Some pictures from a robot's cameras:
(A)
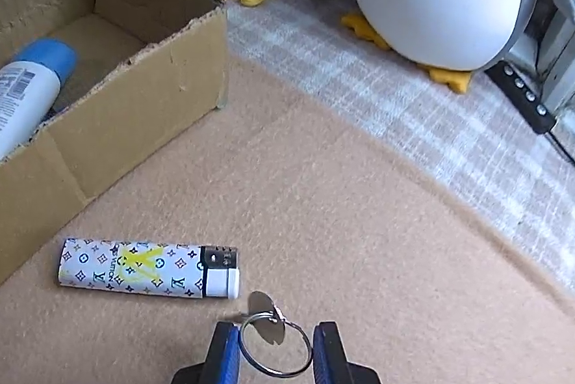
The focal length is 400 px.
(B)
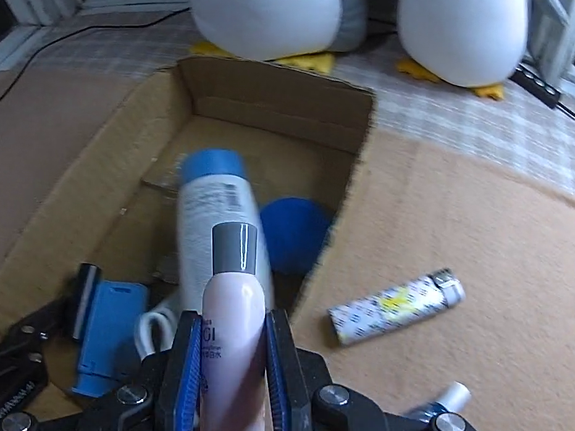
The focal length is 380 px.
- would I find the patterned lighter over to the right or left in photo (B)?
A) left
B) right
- B
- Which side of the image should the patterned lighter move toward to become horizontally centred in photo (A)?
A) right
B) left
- A
